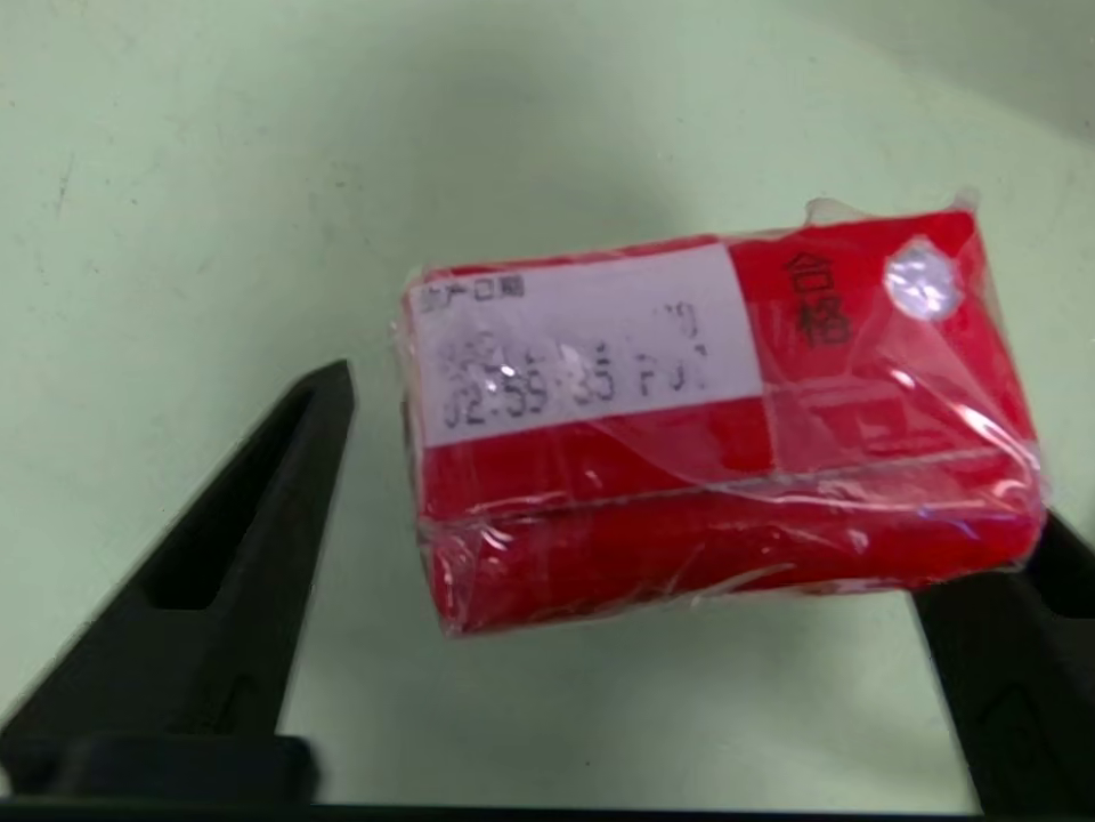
Query: i wonder if the red carton is wider than 7 centimetres
Write 1 for yes and 0 for no.
Result: 0
Query: Tell me how long the red carton is, end to end. (in centimeters) Roughly is fine. Spell it out.
Result: Five centimetres.
